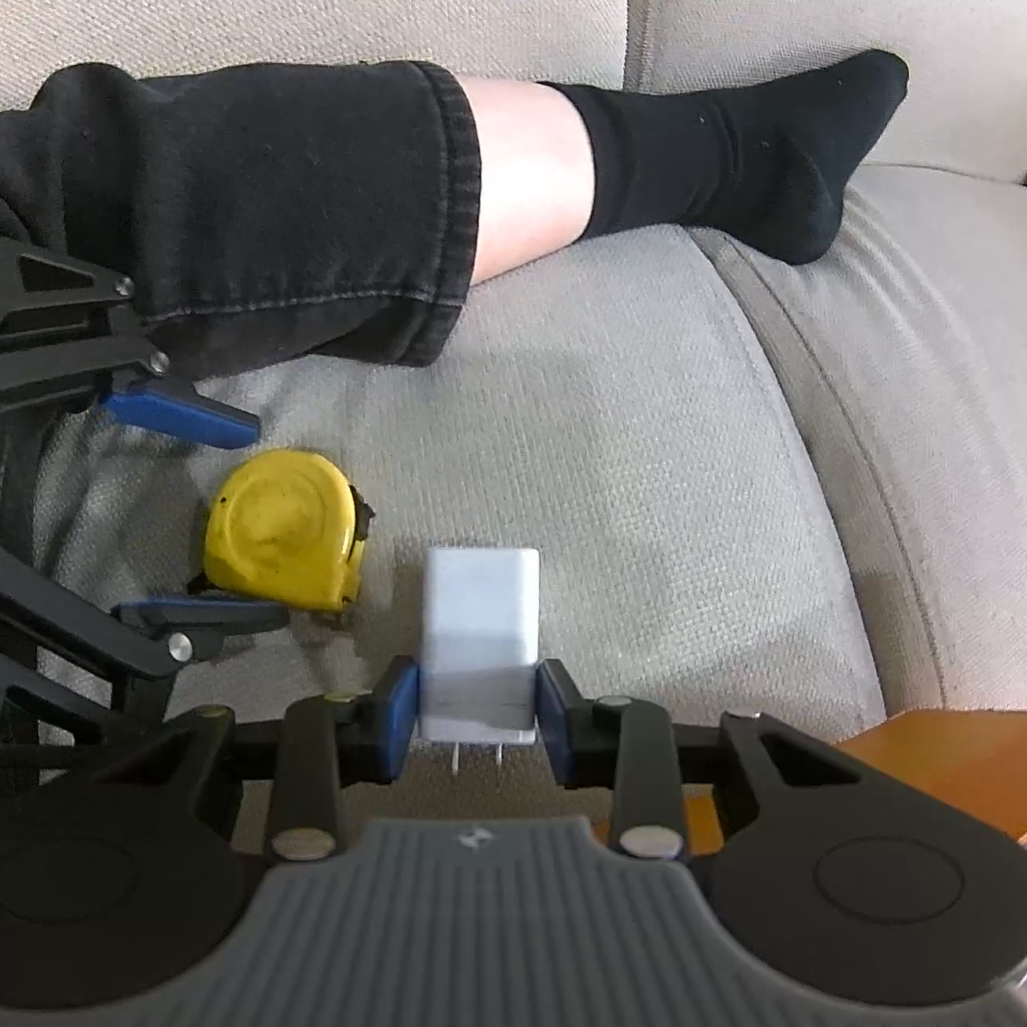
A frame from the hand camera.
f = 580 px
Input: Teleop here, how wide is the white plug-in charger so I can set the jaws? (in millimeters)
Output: roughly 28 mm
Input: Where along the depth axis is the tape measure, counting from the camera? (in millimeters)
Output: roughly 181 mm
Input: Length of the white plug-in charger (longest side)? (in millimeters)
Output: roughly 48 mm
